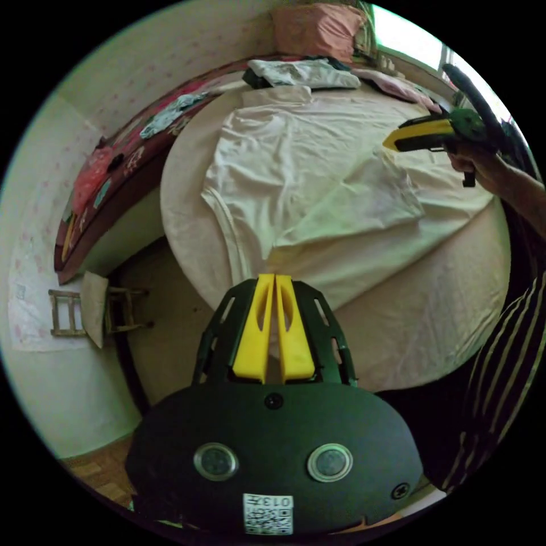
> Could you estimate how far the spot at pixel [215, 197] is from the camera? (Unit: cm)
21
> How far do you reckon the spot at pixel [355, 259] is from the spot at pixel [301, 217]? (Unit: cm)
8
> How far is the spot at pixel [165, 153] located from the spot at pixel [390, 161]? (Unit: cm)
70
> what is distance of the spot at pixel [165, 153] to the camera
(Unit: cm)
40
